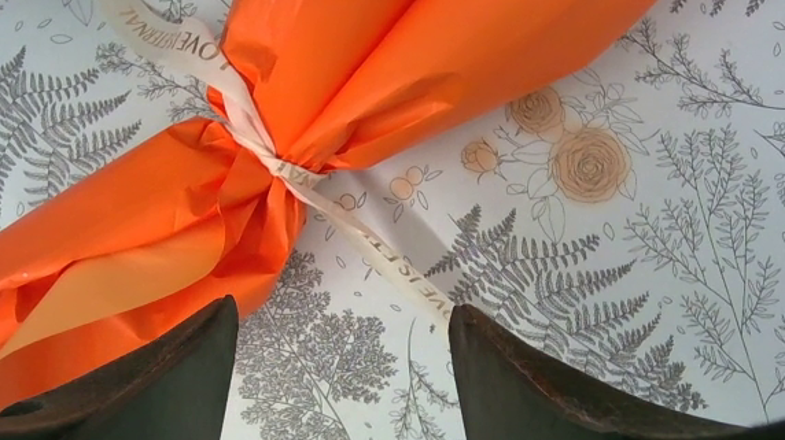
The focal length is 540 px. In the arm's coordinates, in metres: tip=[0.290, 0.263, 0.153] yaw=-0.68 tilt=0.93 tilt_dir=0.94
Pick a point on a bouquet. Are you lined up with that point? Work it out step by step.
Bouquet: pixel (360, 28)
Where the gripper would land if lowered vertically: (364, 295)
Error right in the picture ≈ 0.001 m
Error up in the picture ≈ 0.110 m
Picture right, in the arm's axes = (cos(yaw), sin(yaw)) = (cos(-0.68), sin(-0.68)) = (0.778, -0.629)
Picture up, in the arm's axes = (-sin(yaw), cos(yaw)) = (0.629, 0.778)
Move = error right × picture right + error up × picture up = 0.001 × (0.778, -0.629) + 0.110 × (0.629, 0.778) = (0.070, 0.085) m
New position = tip + move = (0.290, 0.263) + (0.070, 0.085) = (0.360, 0.348) m
Length of the move = √(0.070² + 0.085²) = 0.110 m
Lined up (within 0.02 m)? 0.110 ≥ 0.02, so no
